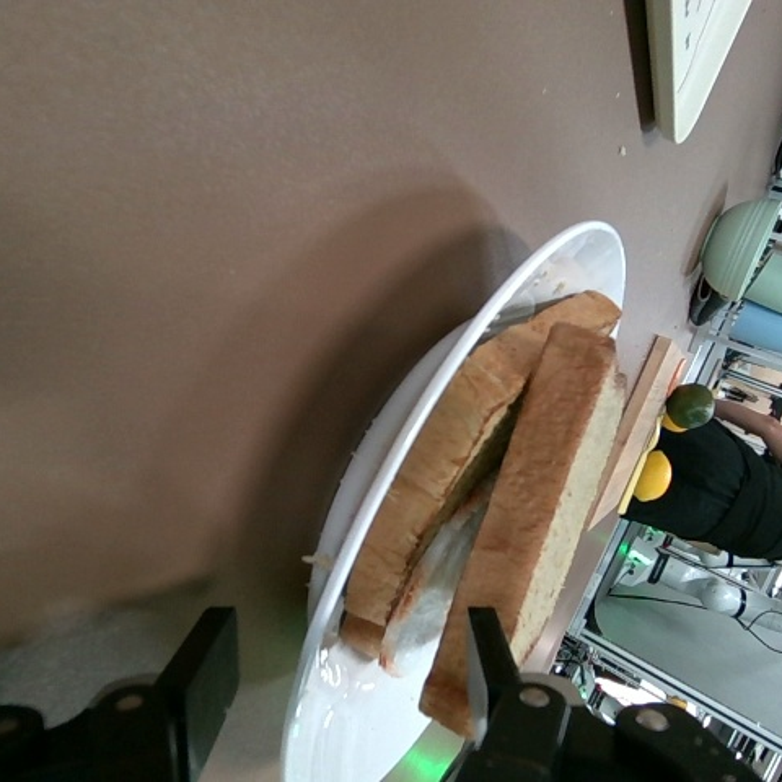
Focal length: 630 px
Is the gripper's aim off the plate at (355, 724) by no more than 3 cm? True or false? false
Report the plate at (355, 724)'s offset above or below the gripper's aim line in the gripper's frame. down 6.5 cm
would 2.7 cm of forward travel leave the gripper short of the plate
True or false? true
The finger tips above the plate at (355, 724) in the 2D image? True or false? true
